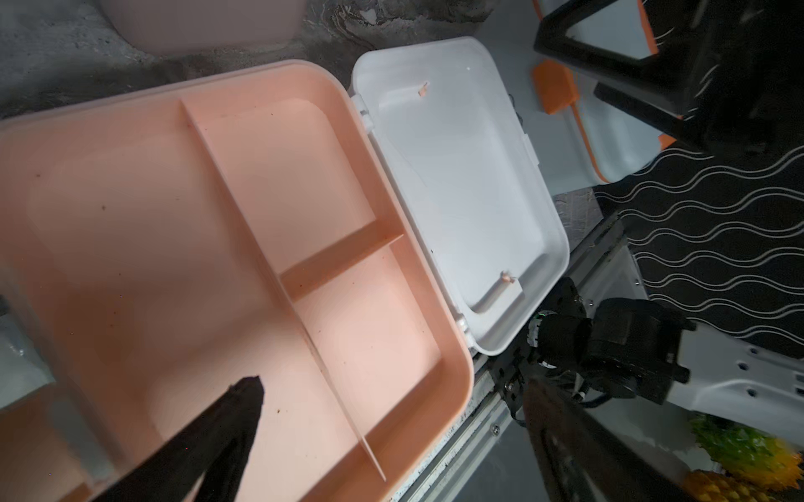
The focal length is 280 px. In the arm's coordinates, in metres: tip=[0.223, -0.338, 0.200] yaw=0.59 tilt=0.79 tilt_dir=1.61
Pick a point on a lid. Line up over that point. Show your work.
Lid: pixel (431, 100)
Spot straight below the gripper: (334, 354)
Error right in the image ≈ 0.066 m
Error up in the image ≈ 0.167 m
Image right, in the arm's axes = (cos(yaw), sin(yaw)) = (cos(0.59), sin(0.59)) = (0.831, 0.556)
Image up, in the arm's axes = (-sin(yaw), cos(yaw)) = (-0.556, 0.831)
Move = error right * image right + error up * image up = 0.066 * (0.831, 0.556) + 0.167 * (-0.556, 0.831) = (-0.038, 0.175) m
Goal = tip + move = (0.223, -0.338) + (-0.038, 0.175) = (0.185, -0.163) m
Length of the move = sqrt((-0.038)^2 + 0.175^2) = 0.179 m
Lined up already (within 0.02 m)? 0.179 >= 0.02, so no
